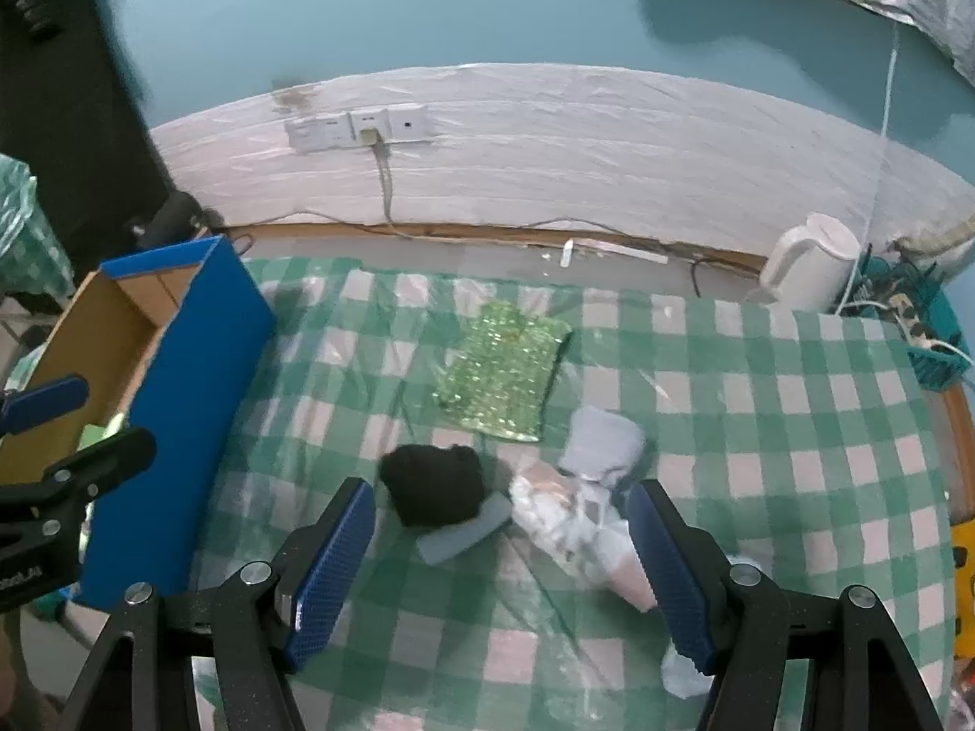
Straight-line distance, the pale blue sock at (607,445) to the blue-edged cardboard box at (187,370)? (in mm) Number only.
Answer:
306
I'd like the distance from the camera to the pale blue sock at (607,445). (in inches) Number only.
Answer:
10.7
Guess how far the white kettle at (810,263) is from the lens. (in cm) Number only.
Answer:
62.1
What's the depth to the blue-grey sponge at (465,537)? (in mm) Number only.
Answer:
275
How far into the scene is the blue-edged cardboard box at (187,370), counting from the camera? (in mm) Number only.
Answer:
268
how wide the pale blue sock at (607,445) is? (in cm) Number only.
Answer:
5.1
